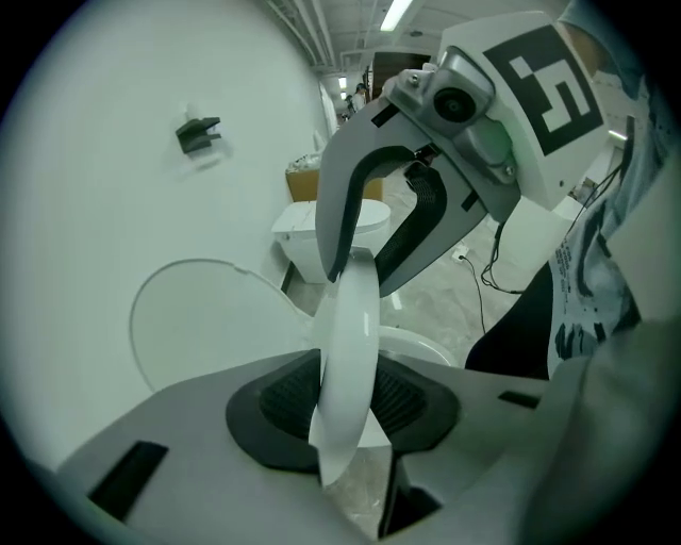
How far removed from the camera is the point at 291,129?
127.5 centimetres

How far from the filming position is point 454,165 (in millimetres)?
71

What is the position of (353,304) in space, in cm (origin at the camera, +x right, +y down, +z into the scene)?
(0.7, 2.1, 9.9)

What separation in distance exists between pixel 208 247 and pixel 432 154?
74.7 cm

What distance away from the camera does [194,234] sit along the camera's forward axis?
464 mm

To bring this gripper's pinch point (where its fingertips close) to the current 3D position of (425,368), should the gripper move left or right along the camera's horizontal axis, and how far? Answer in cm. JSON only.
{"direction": "right", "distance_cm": 3.1}

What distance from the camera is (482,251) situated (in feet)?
3.696

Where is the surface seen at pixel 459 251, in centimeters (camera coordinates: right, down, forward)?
(93.9, -16.3, 113.0)

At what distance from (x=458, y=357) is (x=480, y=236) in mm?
1226

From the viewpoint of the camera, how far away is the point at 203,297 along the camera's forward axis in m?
0.255

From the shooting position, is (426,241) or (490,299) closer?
(426,241)

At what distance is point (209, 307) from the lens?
0.263 meters

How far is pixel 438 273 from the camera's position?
3.450ft

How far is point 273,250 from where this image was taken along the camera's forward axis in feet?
3.398

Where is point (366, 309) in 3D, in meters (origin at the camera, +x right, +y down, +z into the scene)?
(0.015, 0.023, 0.098)

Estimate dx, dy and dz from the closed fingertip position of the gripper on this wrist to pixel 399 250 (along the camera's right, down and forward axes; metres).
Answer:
(0.032, -0.068, -0.001)

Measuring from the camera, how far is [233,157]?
0.622 meters

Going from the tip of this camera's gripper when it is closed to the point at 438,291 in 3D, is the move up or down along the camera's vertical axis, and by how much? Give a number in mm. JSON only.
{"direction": "down", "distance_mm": 72}

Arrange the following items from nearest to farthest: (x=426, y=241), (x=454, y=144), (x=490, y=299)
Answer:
(x=454, y=144)
(x=426, y=241)
(x=490, y=299)

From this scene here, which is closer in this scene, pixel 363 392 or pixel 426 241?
pixel 363 392

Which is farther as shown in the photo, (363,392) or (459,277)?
(459,277)

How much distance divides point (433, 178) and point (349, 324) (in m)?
0.103

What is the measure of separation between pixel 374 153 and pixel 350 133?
0.70 inches

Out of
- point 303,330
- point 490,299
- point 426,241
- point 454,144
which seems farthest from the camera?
point 490,299

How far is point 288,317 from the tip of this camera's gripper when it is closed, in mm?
403

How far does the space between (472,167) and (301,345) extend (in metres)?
0.534

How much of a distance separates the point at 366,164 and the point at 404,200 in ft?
7.132
